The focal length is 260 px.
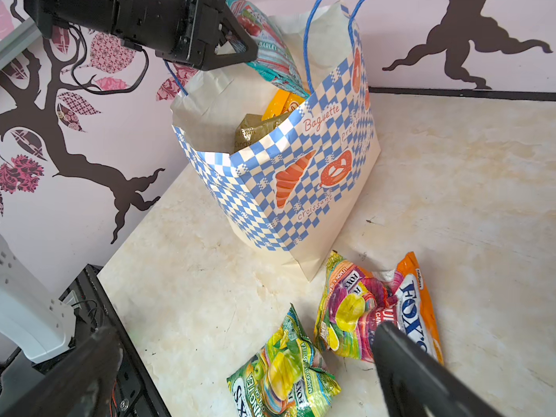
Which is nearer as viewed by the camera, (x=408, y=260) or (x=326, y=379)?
(x=326, y=379)

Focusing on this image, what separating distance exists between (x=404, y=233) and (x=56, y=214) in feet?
2.509

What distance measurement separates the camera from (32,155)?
528 mm

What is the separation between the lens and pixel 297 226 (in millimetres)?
354

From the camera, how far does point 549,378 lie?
0.315 meters

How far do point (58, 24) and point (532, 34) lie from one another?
64.4 centimetres

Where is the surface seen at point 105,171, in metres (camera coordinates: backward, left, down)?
(-0.657, 0.466, -0.092)

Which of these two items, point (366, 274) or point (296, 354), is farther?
point (366, 274)

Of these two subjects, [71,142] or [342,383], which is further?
[71,142]

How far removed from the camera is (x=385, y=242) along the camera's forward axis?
1.438ft

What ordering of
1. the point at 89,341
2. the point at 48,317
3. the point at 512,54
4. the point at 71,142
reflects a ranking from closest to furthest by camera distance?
the point at 89,341
the point at 48,317
the point at 512,54
the point at 71,142

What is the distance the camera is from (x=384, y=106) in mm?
586

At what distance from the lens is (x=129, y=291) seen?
585 mm

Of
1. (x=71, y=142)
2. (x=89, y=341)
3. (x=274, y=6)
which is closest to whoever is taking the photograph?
(x=89, y=341)

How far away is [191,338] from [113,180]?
46.4cm

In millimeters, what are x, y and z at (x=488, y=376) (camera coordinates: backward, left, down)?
(-329, -221, 166)

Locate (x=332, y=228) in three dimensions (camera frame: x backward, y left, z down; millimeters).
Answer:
(-420, -79, 27)

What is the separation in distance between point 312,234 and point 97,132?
0.596m

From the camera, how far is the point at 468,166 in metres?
0.454

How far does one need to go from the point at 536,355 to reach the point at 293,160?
12.46 inches

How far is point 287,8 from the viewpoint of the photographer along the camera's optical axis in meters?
0.619

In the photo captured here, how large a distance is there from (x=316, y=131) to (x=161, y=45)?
17.0 centimetres

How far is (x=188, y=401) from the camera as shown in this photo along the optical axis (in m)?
0.419
